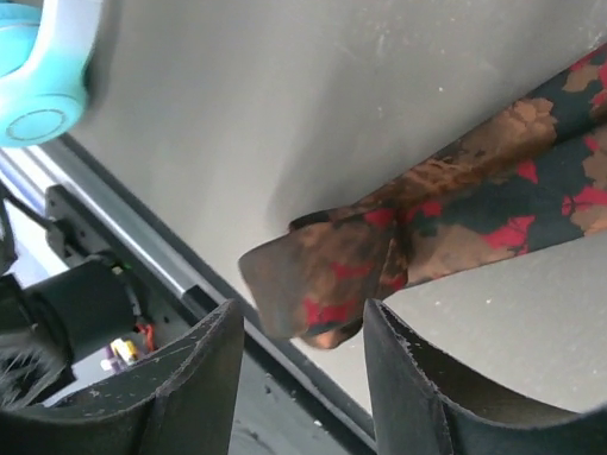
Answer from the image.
How far is the surface at <92, 182> located from the surface at <354, 385>? (in mm) Reply in plain English.
The estimated distance from the surface at <354, 385> to the surface at <92, 182> is 250 mm.

Depth order question: does the surface at <88, 120> come after the surface at <186, 117> going away from the camera? Answer yes or no.
yes

Distance from camera: which is greater, the surface at <493, 86> or the surface at <354, 385>? Reply in plain English.
When the surface at <493, 86> and the surface at <354, 385> are compared by camera distance, the farther is the surface at <354, 385>.

Give me the range from the camera to the surface at <92, 182>. (in mm) Reply in plain English.
The picture puts the surface at <92, 182> at a depth of 362 mm.

distance camera the surface at <548, 372>
(in mm) Reply in plain English.
The camera's distance to the surface at <548, 372> comes out to 189 mm.

camera to the surface at <204, 385> distance pls
(in mm) Reply in plain English.
From where the picture was taken, the surface at <204, 385> is about 91 mm away.

